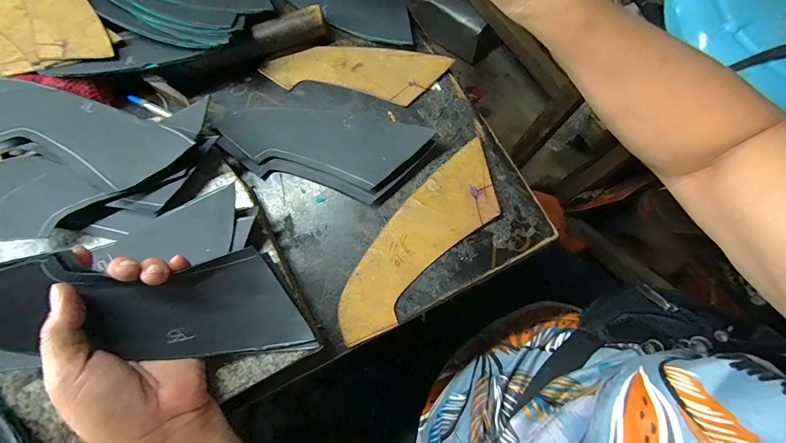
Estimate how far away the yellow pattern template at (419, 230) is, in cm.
28.4
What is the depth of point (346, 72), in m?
0.331
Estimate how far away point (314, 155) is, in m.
0.303
